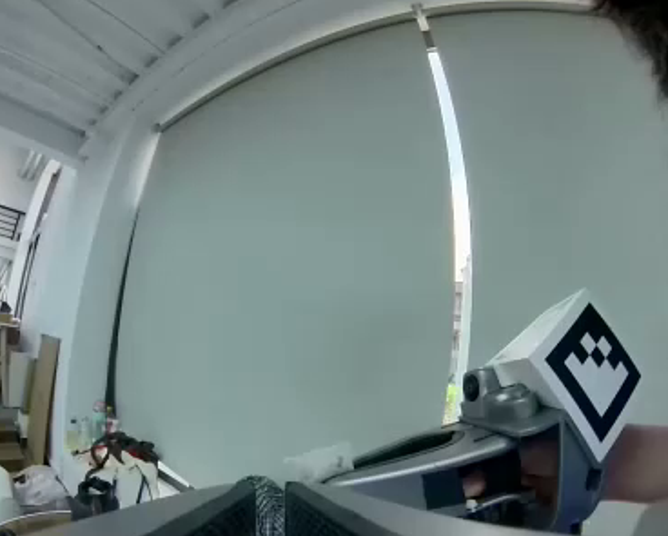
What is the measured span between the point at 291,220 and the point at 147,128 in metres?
1.58

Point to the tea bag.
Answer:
[264, 520]

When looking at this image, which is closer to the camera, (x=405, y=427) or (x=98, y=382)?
(x=405, y=427)

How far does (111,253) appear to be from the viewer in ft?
4.40

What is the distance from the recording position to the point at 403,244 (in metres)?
0.77

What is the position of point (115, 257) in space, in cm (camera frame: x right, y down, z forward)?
(-128.7, -14.0, 135.8)

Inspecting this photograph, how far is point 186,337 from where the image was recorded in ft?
3.27

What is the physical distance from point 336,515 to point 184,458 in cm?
116.1

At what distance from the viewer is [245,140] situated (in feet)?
4.00

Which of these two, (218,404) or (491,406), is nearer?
(491,406)

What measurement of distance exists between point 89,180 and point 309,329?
2.13 metres

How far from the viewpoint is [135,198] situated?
5.012 feet

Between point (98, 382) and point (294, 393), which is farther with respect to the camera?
point (98, 382)

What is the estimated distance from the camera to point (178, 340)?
3.299ft

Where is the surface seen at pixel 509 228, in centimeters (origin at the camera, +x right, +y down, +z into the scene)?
(44.0, -11.7, 68.5)

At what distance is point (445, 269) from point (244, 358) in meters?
0.66

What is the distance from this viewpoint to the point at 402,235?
0.78 meters

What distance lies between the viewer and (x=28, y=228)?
3732mm
